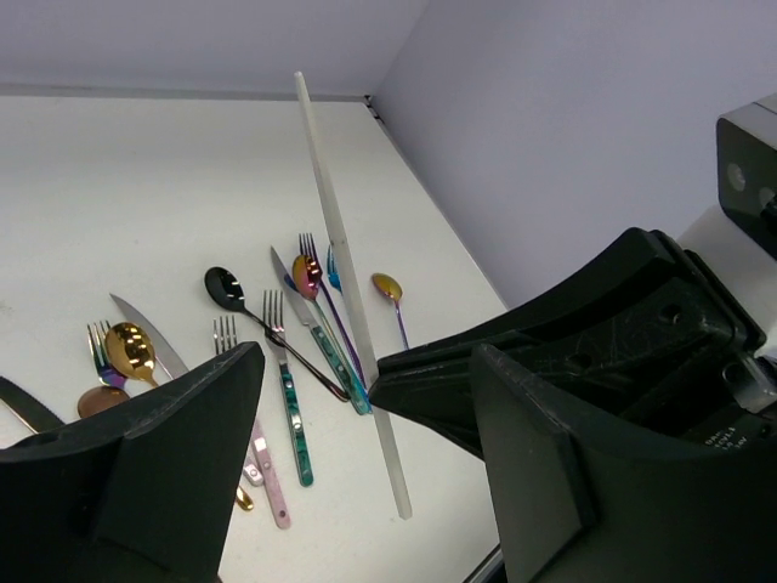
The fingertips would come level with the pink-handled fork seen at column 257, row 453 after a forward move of eighty-nine millimetres.
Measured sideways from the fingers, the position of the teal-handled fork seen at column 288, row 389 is ninety-five millimetres left.
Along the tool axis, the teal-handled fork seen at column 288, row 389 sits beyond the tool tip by one hundred sixty millimetres.
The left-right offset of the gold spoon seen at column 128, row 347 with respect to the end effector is two hundred twenty-six millimetres left.
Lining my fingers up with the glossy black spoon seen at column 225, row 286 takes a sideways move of one hundred sixty-seven millimetres left.
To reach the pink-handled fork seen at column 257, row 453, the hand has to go left.
